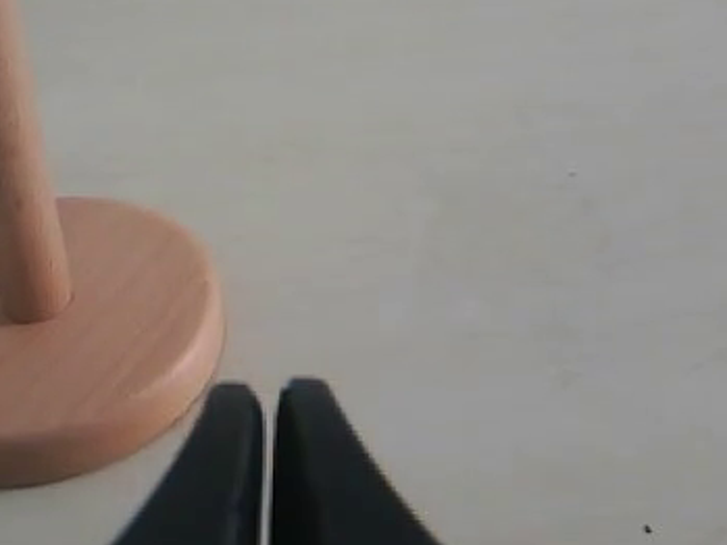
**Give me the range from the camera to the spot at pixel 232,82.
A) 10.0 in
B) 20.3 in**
B) 20.3 in

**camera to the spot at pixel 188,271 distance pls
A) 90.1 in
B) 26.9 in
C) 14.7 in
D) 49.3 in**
C) 14.7 in

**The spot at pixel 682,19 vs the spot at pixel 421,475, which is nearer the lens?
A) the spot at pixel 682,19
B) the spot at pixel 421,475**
B) the spot at pixel 421,475

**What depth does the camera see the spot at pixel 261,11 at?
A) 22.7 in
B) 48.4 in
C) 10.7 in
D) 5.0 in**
A) 22.7 in

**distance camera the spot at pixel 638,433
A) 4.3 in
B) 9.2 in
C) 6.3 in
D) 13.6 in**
D) 13.6 in

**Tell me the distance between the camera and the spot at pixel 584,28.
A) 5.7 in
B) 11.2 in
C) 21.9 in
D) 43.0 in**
C) 21.9 in

